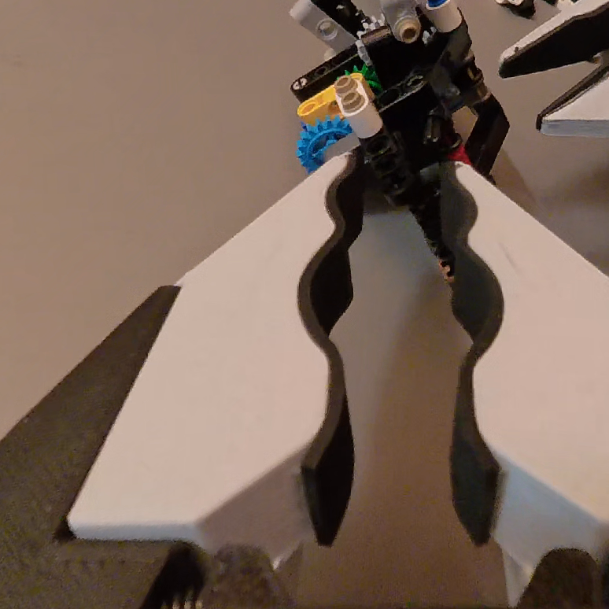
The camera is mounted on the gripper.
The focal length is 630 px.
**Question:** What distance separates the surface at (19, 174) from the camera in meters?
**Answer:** 0.191m

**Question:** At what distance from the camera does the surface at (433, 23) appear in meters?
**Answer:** 0.159m

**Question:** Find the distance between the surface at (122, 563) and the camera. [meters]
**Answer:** 0.068m

